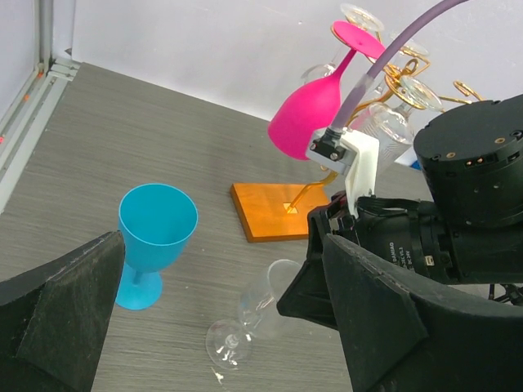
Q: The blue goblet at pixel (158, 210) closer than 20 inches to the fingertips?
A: yes
